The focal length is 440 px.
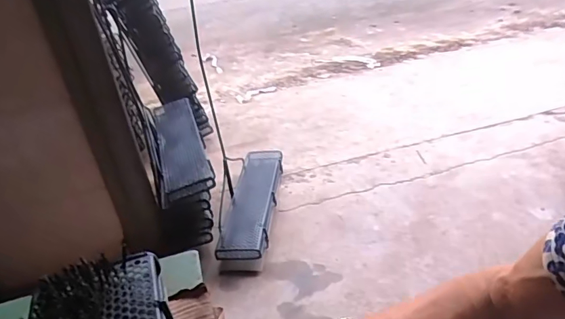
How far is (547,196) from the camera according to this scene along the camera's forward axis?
157.6cm

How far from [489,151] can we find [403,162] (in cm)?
45.1

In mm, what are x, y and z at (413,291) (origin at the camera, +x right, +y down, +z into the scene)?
(386, 388, 1305)

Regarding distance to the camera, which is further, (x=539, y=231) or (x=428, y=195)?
(x=428, y=195)

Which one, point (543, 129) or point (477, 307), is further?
point (543, 129)

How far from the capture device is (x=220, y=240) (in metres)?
1.556

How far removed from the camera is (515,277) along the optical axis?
337 millimetres

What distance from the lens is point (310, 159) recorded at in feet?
6.807

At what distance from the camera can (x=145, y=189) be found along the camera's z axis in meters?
1.472

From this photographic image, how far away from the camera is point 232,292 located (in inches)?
54.10

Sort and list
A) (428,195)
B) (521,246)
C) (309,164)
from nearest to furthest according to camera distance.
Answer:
1. (521,246)
2. (428,195)
3. (309,164)

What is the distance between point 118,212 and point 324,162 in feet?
3.081

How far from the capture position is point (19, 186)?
137.9 cm

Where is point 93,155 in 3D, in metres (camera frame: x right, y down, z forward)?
(-0.591, -0.012, 1.388)

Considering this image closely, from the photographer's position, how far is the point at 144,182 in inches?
57.52

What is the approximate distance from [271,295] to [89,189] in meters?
0.694

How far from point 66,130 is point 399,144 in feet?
4.591

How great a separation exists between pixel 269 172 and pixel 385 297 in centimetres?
77.3

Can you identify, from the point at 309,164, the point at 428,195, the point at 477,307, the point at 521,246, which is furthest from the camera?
the point at 309,164

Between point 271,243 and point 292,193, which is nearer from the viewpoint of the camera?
point 271,243

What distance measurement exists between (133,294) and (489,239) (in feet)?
4.158

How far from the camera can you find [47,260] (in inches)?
57.51

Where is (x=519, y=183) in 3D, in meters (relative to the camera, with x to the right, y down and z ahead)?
(0.901, 0.091, 1.682)
